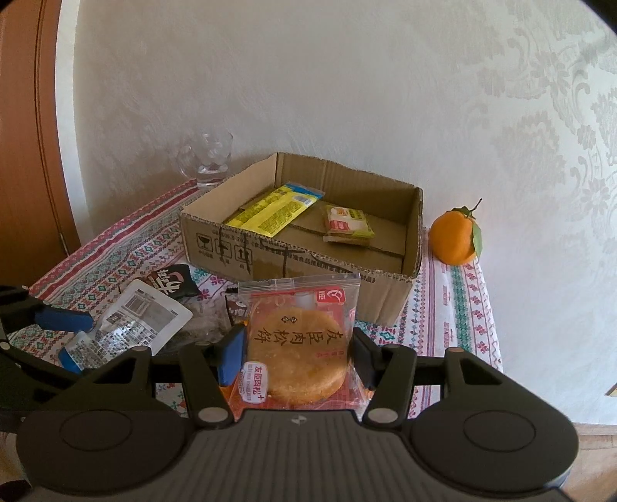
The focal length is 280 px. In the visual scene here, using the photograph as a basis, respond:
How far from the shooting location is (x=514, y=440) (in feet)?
0.125

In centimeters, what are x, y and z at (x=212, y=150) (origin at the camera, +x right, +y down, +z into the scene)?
(-15.5, -20.7, 47.5)

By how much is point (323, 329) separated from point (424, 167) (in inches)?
15.53

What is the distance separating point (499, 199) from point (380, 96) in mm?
263

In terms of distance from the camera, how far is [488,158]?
36.7 cm

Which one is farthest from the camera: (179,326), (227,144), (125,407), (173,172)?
(173,172)

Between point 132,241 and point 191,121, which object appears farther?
point 191,121

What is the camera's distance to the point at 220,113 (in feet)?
1.600

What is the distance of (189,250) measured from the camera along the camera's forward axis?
312mm

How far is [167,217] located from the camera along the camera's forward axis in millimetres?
418

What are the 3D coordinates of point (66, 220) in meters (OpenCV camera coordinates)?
(-0.779, -0.150, 0.730)

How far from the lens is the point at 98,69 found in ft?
1.650

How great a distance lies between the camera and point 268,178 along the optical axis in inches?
18.63

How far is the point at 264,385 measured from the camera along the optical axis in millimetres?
120

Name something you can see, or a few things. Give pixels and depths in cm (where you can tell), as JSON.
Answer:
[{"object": "glass mug", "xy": [210, 162]}, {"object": "leaf", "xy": [477, 239], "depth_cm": 35.8}, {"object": "wooden door", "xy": [27, 154]}, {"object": "cardboard box", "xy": [293, 263], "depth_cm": 26.5}, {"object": "round golden cake", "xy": [299, 347], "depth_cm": 12.9}]

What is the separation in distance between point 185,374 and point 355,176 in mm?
431

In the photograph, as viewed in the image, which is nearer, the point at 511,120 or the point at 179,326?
the point at 179,326

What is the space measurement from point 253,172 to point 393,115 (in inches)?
9.47
